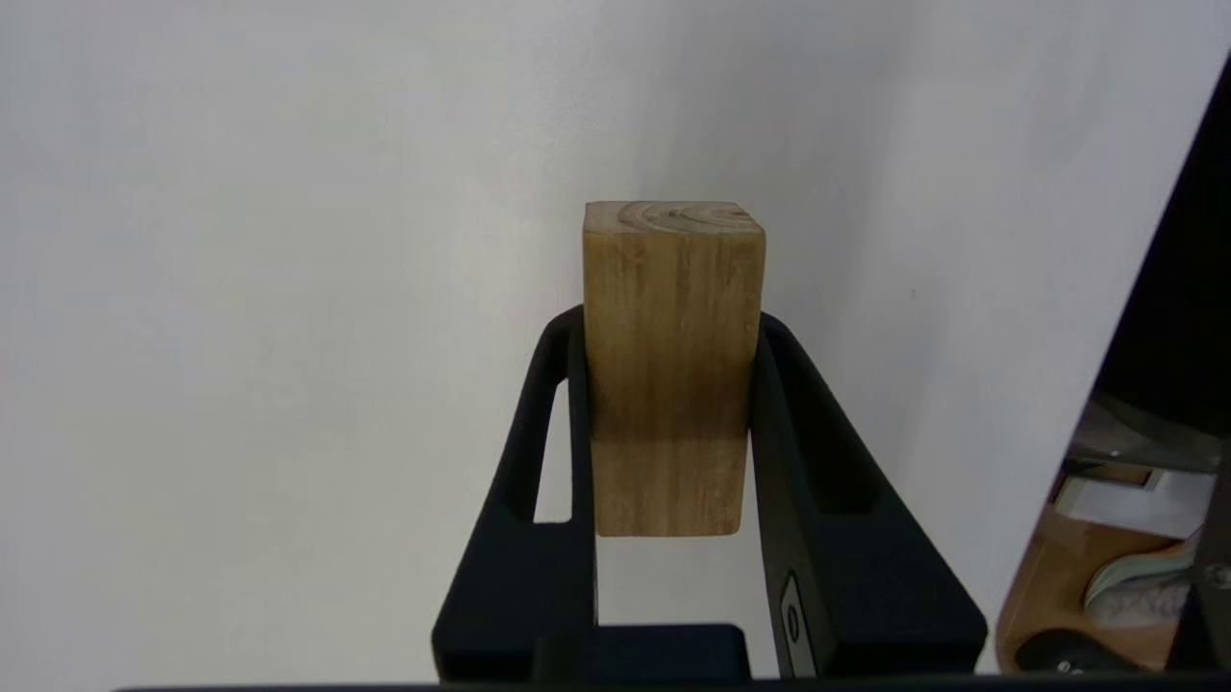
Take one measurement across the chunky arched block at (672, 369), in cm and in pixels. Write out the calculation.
Actual size ≈ 2.8 cm
Opposite edges: (588, 369), (752, 369)
Size in pixels = 752 − 588 = 164 px
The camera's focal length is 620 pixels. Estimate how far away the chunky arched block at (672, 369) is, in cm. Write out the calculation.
Depth = focal length × actual size ÷ size in pixels = 620 × 2.8 ÷ 164 = 10.6 cm
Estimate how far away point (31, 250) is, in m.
0.177
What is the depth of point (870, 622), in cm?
6.3
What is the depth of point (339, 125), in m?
0.166
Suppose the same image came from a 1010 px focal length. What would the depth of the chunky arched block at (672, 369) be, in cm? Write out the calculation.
Depth = focal length × actual size ÷ size in pixels = 1010 × 2.8 ÷ 164 = 17.2 cm
